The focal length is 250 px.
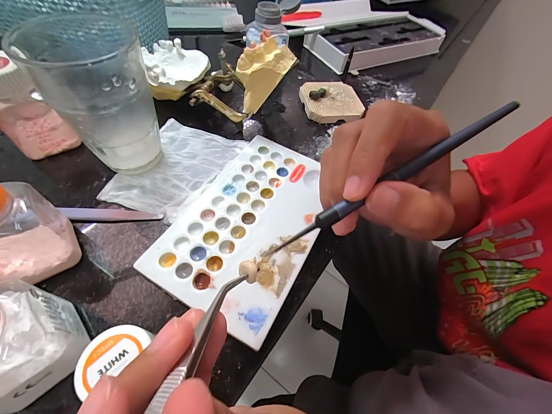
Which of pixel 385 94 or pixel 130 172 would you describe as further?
pixel 385 94

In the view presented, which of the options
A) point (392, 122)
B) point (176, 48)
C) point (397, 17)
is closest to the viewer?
point (392, 122)

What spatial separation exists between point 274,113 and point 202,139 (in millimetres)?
85

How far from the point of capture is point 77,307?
0.150 metres

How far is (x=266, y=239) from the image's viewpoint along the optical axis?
0.585 ft

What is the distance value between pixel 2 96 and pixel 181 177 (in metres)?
0.125

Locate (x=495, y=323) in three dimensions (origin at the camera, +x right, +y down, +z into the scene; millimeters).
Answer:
(197, 105, 224)

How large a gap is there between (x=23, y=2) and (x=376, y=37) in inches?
15.94

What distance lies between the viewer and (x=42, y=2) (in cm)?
22.0

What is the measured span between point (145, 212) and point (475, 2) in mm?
964

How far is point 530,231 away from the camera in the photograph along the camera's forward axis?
222mm

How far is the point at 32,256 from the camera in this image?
155mm

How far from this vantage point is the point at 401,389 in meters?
0.171

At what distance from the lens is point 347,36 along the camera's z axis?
14.24 inches

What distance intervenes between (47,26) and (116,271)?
0.825 feet

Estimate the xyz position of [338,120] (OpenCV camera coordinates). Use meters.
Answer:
(0.069, -0.096, 0.276)

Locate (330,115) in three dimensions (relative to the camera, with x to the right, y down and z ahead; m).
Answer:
(0.059, -0.099, 0.270)

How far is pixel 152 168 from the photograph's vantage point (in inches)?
8.51

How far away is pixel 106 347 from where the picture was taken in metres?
0.118

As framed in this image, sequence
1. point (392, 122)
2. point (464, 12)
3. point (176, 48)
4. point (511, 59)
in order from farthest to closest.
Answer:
point (511, 59) > point (464, 12) > point (176, 48) > point (392, 122)

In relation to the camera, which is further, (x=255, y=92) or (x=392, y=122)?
(x=255, y=92)

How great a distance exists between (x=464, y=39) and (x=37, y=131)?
70.4cm

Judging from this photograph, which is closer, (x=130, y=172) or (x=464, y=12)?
(x=130, y=172)
